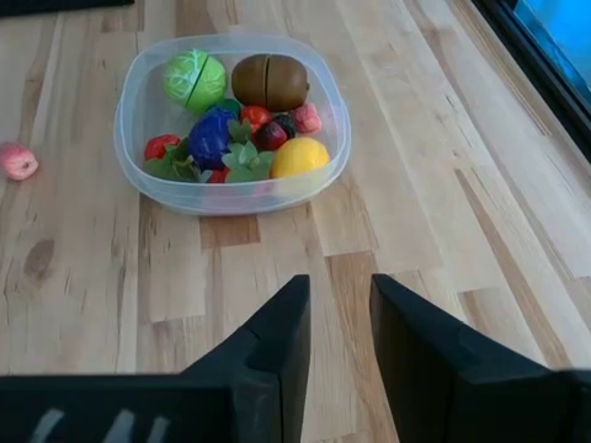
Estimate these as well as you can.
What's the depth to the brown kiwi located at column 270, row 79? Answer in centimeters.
33.1 centimeters
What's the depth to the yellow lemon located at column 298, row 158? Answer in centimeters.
28.6 centimeters
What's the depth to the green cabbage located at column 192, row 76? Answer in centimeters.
32.2 centimeters
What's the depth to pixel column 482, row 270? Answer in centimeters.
30.1 centimeters
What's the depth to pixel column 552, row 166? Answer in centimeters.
36.6 centimeters
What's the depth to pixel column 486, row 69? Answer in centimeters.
43.9 centimeters
